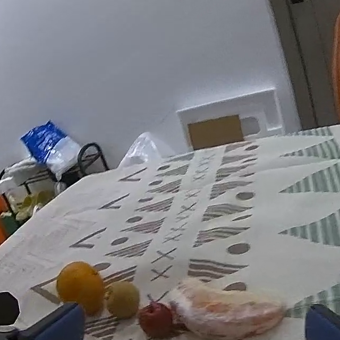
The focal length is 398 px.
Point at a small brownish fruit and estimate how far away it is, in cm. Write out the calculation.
Location: (122, 298)
Edges: (122, 280), (122, 319)
Size in the image = 319 − 280 = 39 px
True size ≈ 2.9 cm
Distance = focal length × true size / size in the image = 398 × 2.9 / 39 = 29.6 cm
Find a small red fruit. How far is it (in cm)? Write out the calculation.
Location: (156, 319)
Edges: (147, 305), (169, 337)
Size in the image = √((169 − 147)² + (337 − 305)²) = 39 px
True size ≈ 2.6 cm
Distance = focal length × true size / size in the image = 398 × 2.6 / 39 = 26.5 cm
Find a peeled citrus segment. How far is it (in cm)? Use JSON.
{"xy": [228, 314], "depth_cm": 23.0}
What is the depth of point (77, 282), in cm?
28.9
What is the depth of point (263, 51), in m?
1.540
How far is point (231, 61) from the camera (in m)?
1.597
